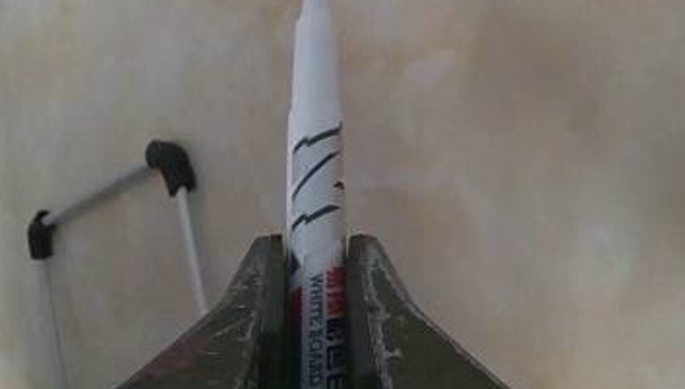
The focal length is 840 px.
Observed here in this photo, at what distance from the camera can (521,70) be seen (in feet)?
0.598

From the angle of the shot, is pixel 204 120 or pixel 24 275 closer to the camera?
pixel 204 120

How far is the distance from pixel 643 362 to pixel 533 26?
73 millimetres

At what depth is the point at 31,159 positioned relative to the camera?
422 millimetres

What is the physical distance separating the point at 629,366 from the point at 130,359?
0.240 m

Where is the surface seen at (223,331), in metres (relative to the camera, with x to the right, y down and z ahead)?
(-0.013, 0.015, 0.096)

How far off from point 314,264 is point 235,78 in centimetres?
15.8

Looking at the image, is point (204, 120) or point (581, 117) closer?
point (581, 117)

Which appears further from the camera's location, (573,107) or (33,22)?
(33,22)

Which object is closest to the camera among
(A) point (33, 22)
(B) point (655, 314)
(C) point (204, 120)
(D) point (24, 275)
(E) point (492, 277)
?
(B) point (655, 314)

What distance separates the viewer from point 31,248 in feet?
1.381

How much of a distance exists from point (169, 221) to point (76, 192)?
8.8 centimetres

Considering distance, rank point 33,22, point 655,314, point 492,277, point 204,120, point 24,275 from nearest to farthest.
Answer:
point 655,314
point 492,277
point 204,120
point 33,22
point 24,275

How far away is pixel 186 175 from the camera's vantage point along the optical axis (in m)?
0.301

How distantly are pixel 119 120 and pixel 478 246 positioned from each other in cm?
19.1

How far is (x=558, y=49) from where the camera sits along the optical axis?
17.4 cm

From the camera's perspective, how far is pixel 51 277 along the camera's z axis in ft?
1.380

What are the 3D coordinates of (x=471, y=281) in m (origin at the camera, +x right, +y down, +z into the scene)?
(0.031, 0.021, 0.202)

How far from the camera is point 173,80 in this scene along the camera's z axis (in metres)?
0.301

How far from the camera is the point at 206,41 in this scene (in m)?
0.281

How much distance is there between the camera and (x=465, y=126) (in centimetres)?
19.7

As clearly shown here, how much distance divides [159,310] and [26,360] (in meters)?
0.171

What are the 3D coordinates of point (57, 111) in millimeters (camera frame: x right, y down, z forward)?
(-134, -39, 391)
